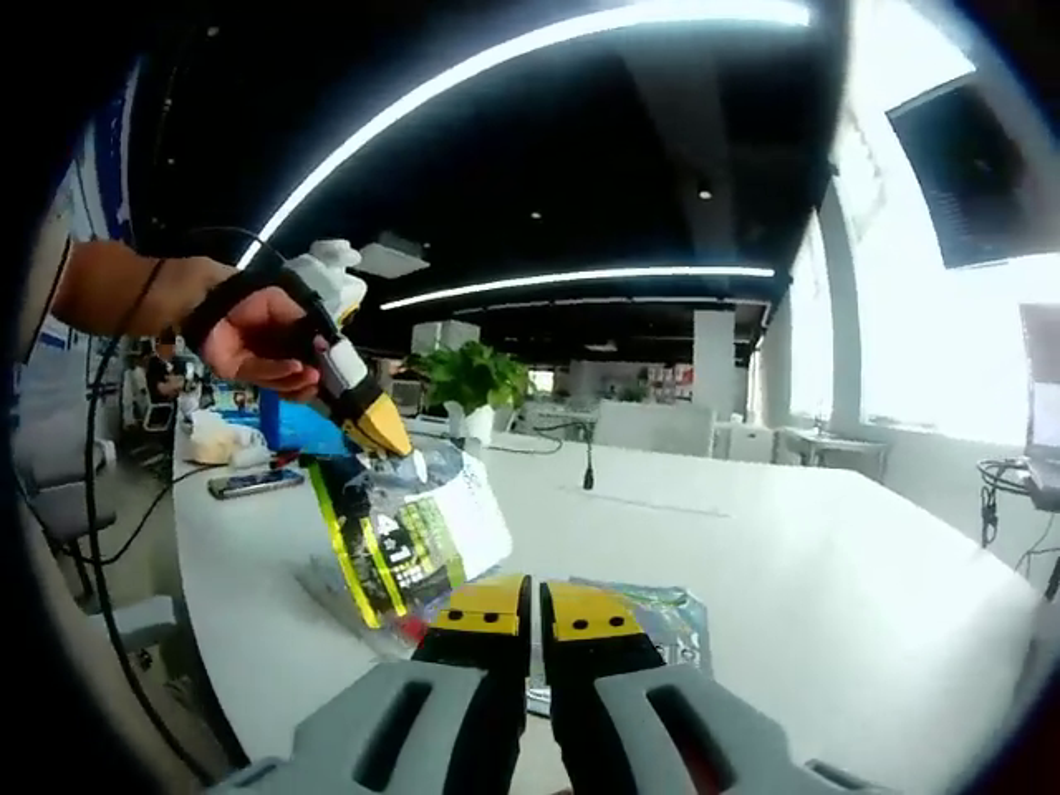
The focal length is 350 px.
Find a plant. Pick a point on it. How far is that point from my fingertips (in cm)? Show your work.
Where the fingertips would meet: pixel (578, 551), depth ≈ 12.8 cm
Plant: pixel (472, 376), depth ≈ 98.6 cm
Ahead = object depth - fingertip depth = 98.6 - 12.8 = 85.8 cm
Right of the fingertips ≈ -23.0 cm
Down from the fingertips ≈ -14.5 cm
Distance = √(ahead² + right² + down²) = √(85.8² + (-23.0)² + (-14.5)²) = 90.0 cm
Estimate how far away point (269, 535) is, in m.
0.27
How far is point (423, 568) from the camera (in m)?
0.21
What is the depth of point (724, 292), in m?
4.38
